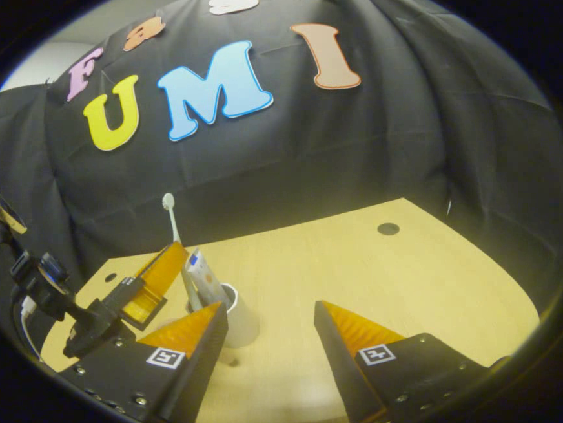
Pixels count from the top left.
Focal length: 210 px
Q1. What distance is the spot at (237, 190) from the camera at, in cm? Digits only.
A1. 59.0

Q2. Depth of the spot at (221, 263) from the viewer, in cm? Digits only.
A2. 46.1

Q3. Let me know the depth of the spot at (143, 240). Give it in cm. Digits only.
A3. 67.2

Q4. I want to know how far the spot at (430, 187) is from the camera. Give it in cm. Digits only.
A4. 57.0

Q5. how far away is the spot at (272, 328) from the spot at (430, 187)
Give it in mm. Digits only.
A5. 671

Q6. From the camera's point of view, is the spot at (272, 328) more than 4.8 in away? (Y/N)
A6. Y

